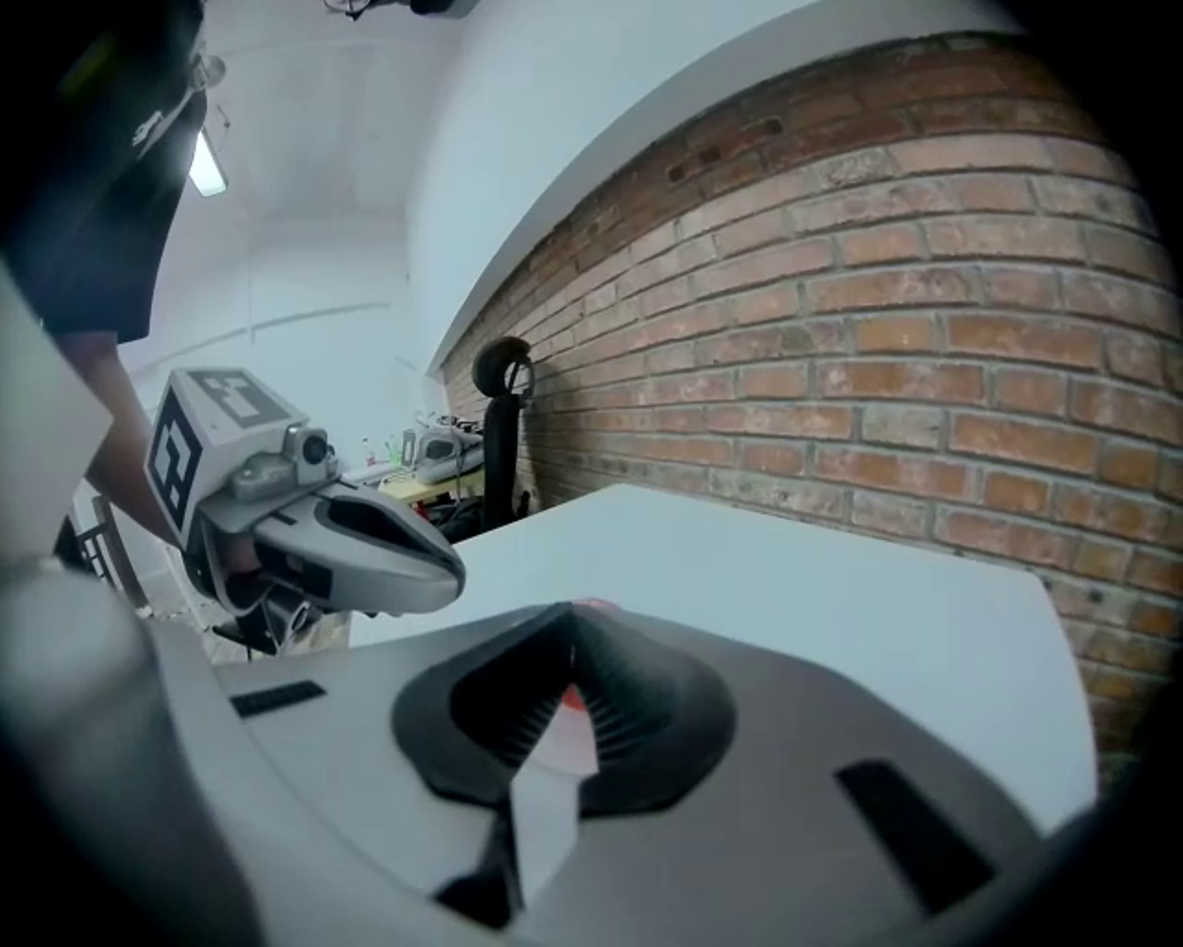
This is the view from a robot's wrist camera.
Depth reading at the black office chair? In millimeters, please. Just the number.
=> 715
